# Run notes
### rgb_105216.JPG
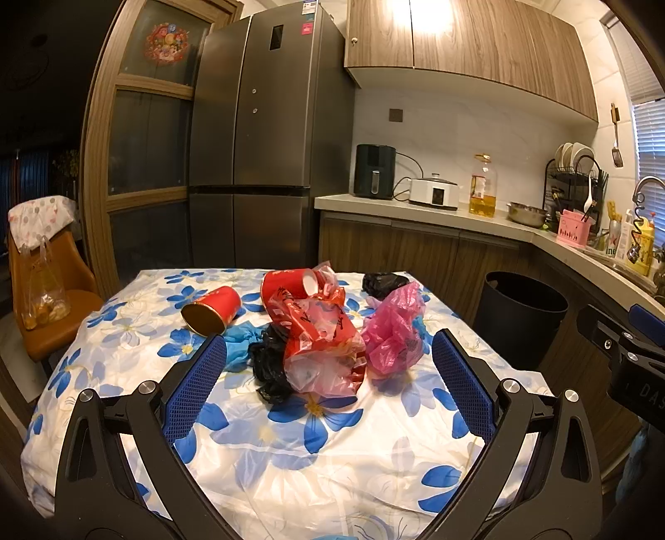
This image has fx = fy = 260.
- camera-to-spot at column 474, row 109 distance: 1.162 m
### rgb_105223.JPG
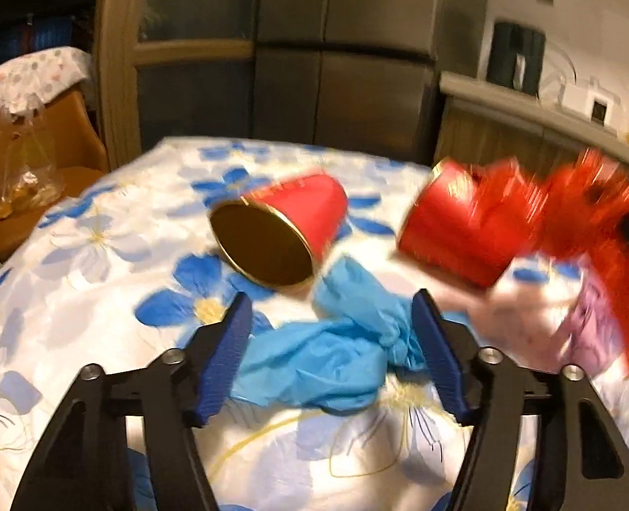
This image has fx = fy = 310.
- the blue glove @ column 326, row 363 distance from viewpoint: 0.135 m
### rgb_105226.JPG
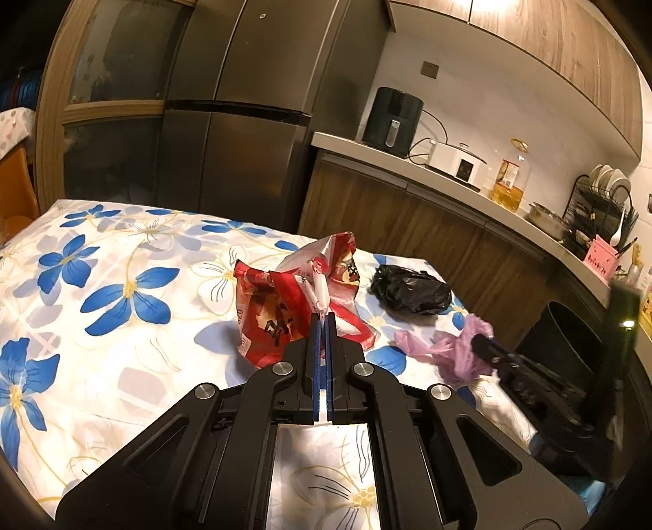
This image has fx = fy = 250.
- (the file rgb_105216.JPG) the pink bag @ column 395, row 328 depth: 0.280 m
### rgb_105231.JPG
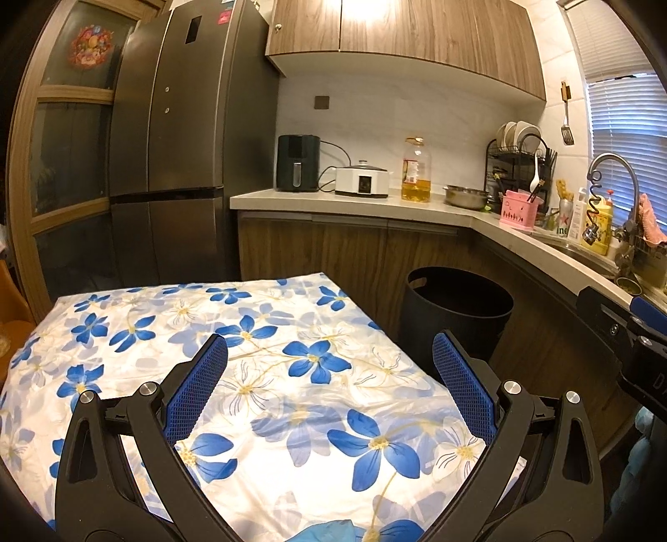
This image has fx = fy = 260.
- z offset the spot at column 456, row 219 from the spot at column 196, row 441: 0.694 m
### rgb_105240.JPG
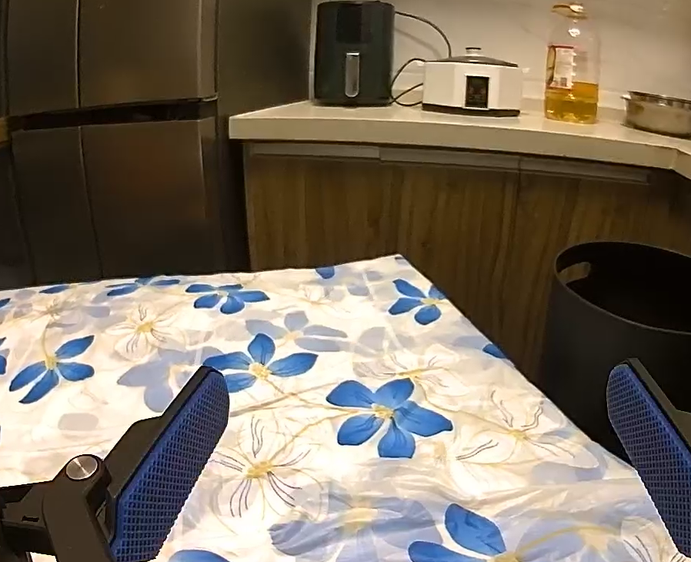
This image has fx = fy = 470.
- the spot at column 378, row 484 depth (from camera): 0.291 m
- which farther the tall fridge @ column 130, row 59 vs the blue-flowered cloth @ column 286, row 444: the tall fridge
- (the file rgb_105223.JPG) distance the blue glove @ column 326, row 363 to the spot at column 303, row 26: 1.040 m
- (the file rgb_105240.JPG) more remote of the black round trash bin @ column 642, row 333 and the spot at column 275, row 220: the spot at column 275, row 220
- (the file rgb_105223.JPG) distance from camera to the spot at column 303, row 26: 0.799 m
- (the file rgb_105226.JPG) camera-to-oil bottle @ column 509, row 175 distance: 0.827 m
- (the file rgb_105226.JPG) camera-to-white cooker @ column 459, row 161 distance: 0.817 m
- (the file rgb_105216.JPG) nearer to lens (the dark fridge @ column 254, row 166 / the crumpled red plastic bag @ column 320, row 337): the crumpled red plastic bag
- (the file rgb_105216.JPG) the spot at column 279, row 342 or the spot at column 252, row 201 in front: the spot at column 279, row 342
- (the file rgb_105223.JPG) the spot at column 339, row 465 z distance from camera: 0.110 m
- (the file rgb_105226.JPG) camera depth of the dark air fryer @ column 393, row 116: 0.892 m
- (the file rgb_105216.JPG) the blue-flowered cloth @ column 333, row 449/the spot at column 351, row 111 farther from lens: the spot at column 351, row 111
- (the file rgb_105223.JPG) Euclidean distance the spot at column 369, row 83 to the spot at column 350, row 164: 0.531 m
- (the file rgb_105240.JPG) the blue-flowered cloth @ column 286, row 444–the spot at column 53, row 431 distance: 0.196 m
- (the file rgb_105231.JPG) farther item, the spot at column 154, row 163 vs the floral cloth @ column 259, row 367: the spot at column 154, row 163
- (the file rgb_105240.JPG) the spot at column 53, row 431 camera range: 0.313 m
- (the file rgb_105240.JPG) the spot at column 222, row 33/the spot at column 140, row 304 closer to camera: the spot at column 140, row 304
